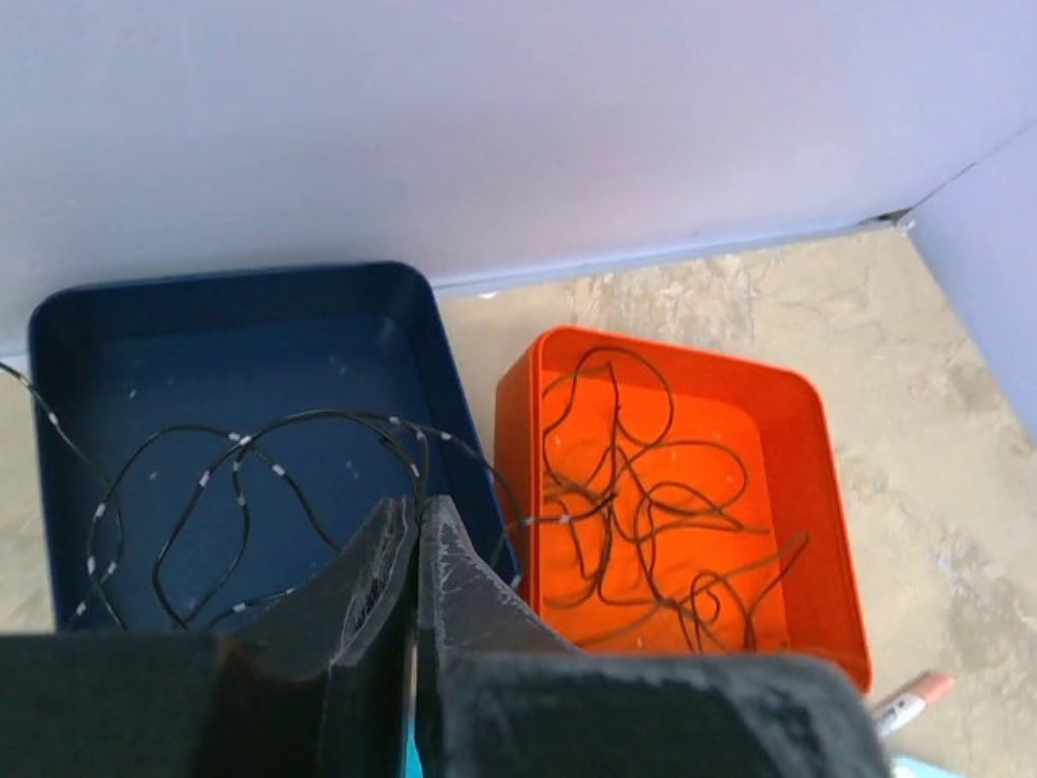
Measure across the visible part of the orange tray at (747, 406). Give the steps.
Actual span ≈ 19.3 cm
Edge pixels: (505, 477), (845, 528)
Span in the image = √((845 - 505)² + (528 - 477)²) = 344 px
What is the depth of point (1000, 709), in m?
0.434
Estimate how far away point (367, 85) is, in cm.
25.8
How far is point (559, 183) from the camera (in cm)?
36.8
